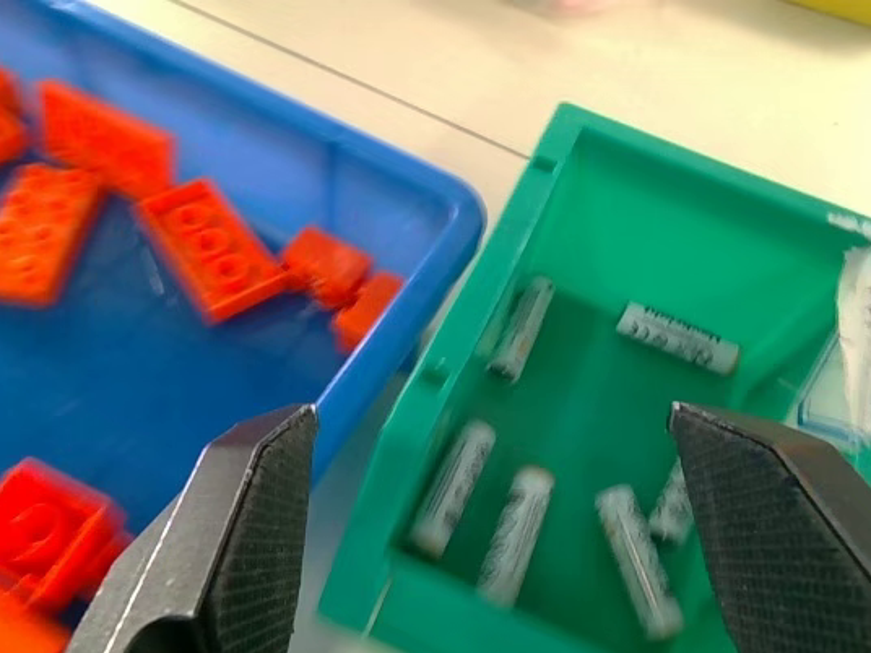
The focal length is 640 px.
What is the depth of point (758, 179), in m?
0.211
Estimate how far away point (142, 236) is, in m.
0.261
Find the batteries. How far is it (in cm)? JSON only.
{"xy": [675, 338], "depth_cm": 25.8}
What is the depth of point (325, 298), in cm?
24.7
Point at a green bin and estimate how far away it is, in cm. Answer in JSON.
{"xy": [606, 195], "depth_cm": 23.4}
